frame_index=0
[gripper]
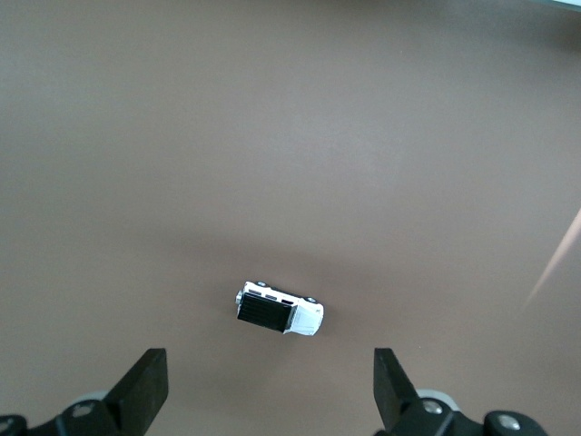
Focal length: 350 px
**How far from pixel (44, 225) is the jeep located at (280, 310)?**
approx. 40.2 centimetres

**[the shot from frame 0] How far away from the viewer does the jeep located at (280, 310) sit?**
approx. 50.5 centimetres

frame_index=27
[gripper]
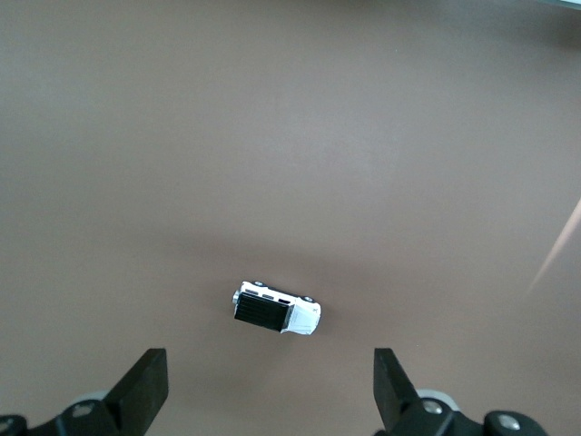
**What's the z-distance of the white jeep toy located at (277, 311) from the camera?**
approx. 50.6 centimetres

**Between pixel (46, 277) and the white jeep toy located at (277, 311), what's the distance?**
approx. 38.4 centimetres

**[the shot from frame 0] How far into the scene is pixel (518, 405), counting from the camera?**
approx. 54.8 centimetres

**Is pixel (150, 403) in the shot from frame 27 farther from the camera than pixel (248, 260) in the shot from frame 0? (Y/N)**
N

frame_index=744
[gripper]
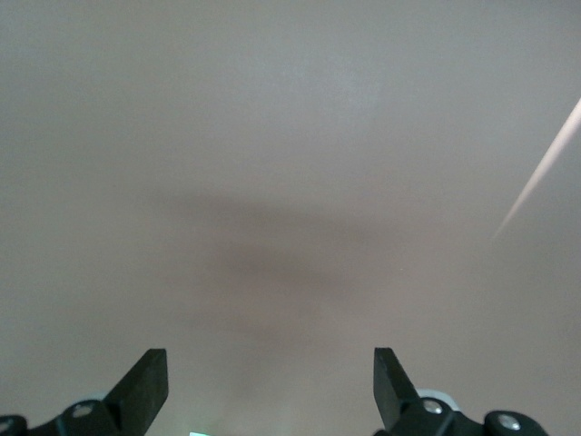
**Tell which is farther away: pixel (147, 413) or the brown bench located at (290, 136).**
the brown bench located at (290, 136)

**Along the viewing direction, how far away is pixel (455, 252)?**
approx. 55.3 centimetres

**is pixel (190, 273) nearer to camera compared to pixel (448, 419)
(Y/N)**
N

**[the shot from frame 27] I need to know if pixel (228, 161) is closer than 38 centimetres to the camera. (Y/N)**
N

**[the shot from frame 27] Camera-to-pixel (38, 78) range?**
approx. 53.4 centimetres

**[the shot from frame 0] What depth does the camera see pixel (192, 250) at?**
approx. 55.3 centimetres

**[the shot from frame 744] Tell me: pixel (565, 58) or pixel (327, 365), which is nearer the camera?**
pixel (565, 58)

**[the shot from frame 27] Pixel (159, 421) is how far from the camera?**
approx. 57.9 centimetres

